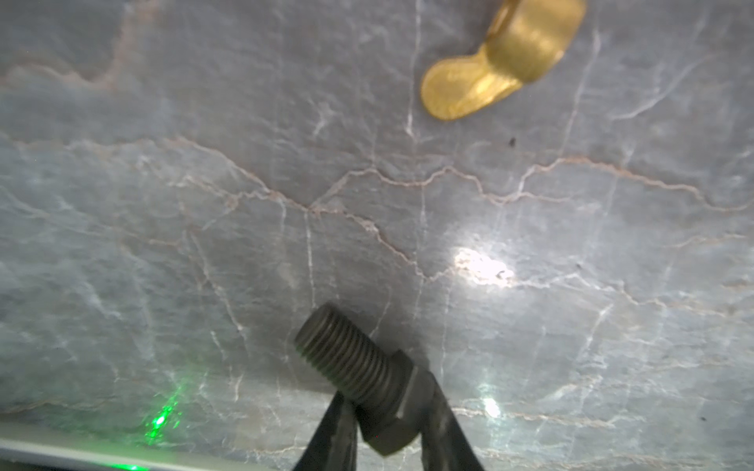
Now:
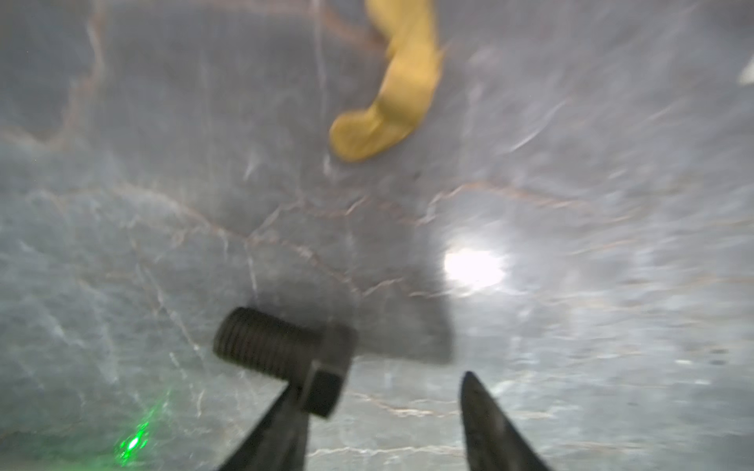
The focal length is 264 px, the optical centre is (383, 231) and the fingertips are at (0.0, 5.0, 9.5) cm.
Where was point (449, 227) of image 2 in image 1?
[538, 207]
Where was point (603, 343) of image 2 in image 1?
[685, 350]
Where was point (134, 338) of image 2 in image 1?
[174, 313]
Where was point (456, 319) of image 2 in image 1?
[527, 313]
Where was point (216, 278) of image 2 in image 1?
[268, 252]
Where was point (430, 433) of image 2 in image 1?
[478, 434]
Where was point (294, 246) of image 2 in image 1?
[360, 220]
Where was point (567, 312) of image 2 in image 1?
[654, 313]
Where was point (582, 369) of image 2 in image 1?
[657, 378]
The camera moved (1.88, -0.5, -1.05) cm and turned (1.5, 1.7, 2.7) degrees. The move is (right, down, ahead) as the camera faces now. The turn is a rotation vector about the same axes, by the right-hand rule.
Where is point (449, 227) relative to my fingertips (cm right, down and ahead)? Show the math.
Match in image 1: (538, 207)
Lens distortion: small
Corrected for the turn = (538, 207) rotated by (-1.5, -1.7, -2.7) degrees = (526, 207)
Shift in x = 526 - 449 = 77 px
Pixels from centre = 526 - 383 = 143 px
Depth = (focal length × move right - pixels from centre × move ahead) / shift = (264 × 1.88 - 143 × (-1.05)) / 77 = (496.32 - (-150.15)) / 77 = 646.47 / 77 = 8.4 cm
Right of the camera = (x - centre x) × depth / focal length = (449 - 383) × 8.4 / 264 = 2.1 cm
Down from the camera = (y - centre y) × depth / focal length = (227 - 231) × 8.4 / 264 = -0.1 cm
Offset = (right, down, depth) - fingertips = (2.1, -0.1, 8.4) - (0.0, 5.0, 9.5) = (2.1, -5.1, -1.1) cm
Would the fingertips close on that exact spot? no
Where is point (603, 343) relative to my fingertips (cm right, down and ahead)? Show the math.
Match in image 1: (685, 350)
Lens distortion: small
Corrected for the turn = (685, 350) rotated by (-1.5, -1.7, -2.7) degrees = (676, 340)
Shift in x = 676 - 603 = 73 px
Pixels from centre = 676 - 383 = 293 px
Depth = (focal length × move right - pixels from centre × move ahead) / shift = (264 × 1.88 - 293 × (-1.05)) / 73 = (496.32 - (-307.65)) / 73 = 803.97 / 73 = 11.0 cm
Right of the camera ≈ 9.1 cm
Down from the camera ≈ 4.4 cm
Offset = (right, down, depth) - fingertips = (9.1, 4.4, 11.0) - (0.0, 5.0, 9.5) = (9.1, -0.6, 1.5) cm
Would the fingertips close on that exact spot? no
